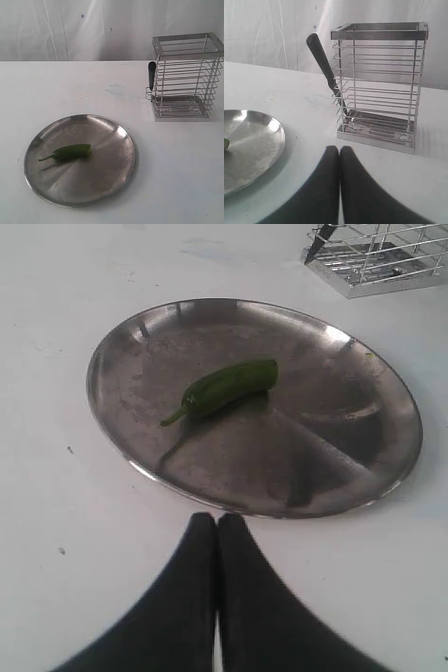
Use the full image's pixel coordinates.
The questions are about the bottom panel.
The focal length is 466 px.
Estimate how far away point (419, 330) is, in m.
0.503
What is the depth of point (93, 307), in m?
0.442
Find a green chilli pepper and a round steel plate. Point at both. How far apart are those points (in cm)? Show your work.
Green chilli pepper: at (225, 387), depth ≈ 34.0 cm
Round steel plate: at (344, 453), depth ≈ 33.3 cm
Offset across the image ≈ 9.7 cm
Depth offset = 34.0 - 33.3 = 0.7 cm
Straight-line distance = √(offset across the image² + depth offset²) = √(9.7² + 0.7²) = 9.7 cm
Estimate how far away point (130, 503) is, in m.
0.274
